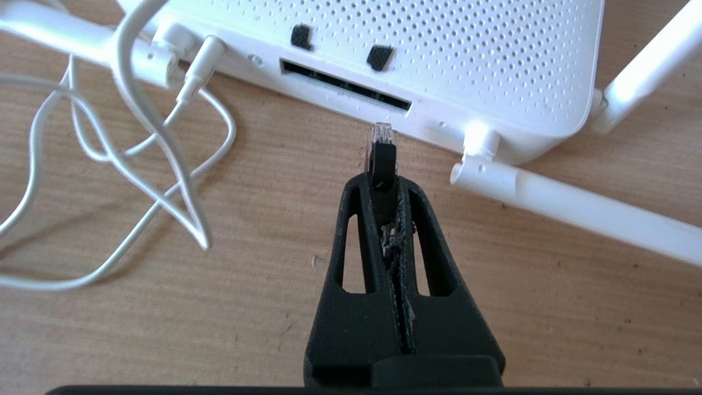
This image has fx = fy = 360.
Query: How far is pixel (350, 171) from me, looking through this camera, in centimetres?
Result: 15.4 centimetres
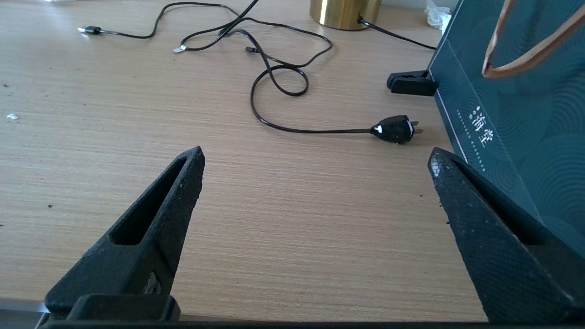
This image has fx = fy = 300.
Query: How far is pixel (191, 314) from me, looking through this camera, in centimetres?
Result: 21.3 centimetres
